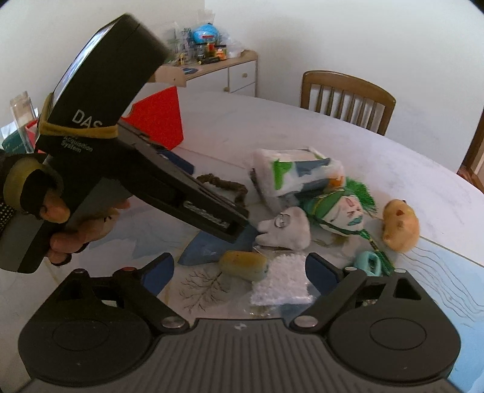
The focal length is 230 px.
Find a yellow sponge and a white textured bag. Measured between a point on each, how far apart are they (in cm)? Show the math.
Yellow sponge: at (243, 266), depth ≈ 18.7 cm
White textured bag: at (281, 281), depth ≈ 19.1 cm
Offset across the image ≈ 3.8 cm
Depth offset = 19.1 - 18.7 = 0.4 cm
Straight-line distance = sqrt(offset across the image^2 + depth offset^2) = sqrt(3.8^2 + 0.4^2) = 3.8 cm
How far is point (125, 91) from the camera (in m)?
0.081
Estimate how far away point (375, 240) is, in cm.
23.8
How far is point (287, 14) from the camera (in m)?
0.825
